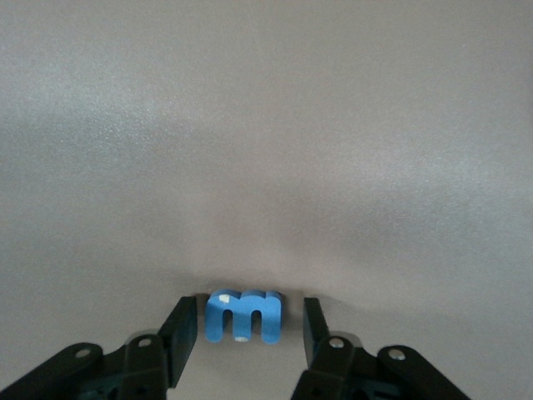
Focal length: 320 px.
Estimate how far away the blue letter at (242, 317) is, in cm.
15.7
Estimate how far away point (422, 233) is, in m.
0.155
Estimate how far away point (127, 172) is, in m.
0.152
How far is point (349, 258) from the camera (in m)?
0.157
